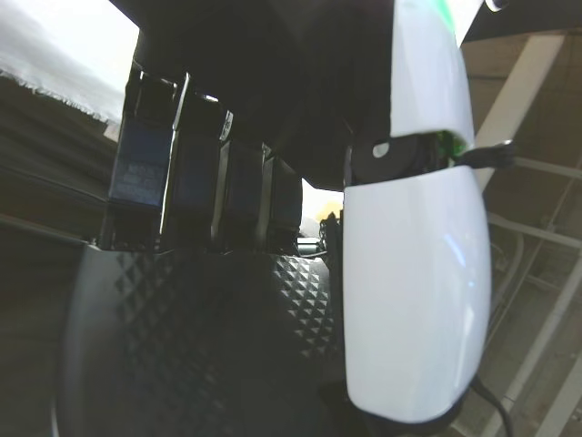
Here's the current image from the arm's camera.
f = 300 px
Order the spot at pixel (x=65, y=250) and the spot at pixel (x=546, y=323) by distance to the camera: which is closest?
spot at pixel (x=65, y=250)
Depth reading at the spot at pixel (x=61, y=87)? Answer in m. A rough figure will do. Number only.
0.3
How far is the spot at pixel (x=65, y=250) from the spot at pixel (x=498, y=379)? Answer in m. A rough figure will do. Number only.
2.6
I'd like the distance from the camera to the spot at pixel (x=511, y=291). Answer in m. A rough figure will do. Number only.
2.1
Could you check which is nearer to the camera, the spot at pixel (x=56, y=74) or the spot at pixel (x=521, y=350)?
spot at pixel (x=56, y=74)
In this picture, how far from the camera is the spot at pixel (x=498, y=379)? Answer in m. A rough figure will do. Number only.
2.1
